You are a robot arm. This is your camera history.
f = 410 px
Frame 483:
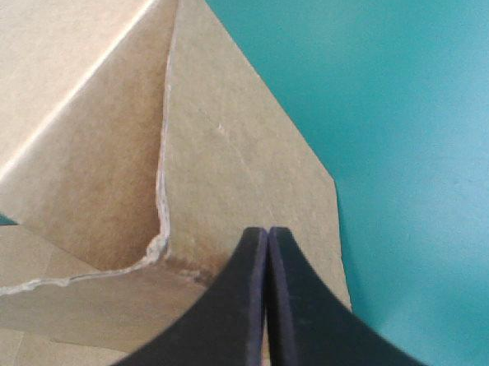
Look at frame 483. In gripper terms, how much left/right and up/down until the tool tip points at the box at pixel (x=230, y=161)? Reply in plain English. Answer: 1.3cm left and 1.7cm up, then it's aligned.
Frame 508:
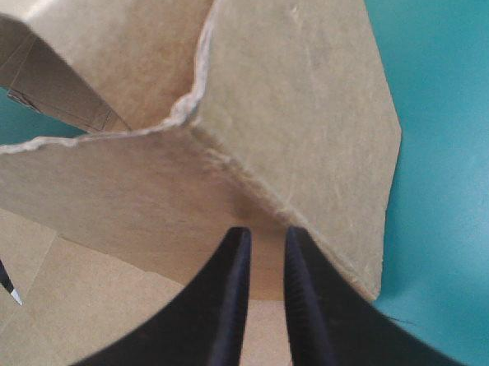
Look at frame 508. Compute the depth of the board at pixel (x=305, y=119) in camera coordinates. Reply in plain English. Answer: Depth: 13.1cm.
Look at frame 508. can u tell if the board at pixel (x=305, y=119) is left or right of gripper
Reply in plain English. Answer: Right for the board at pixel (x=305, y=119).
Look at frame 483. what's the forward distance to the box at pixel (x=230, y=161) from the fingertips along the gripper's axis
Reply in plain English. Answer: 3.5cm along the approach axis.
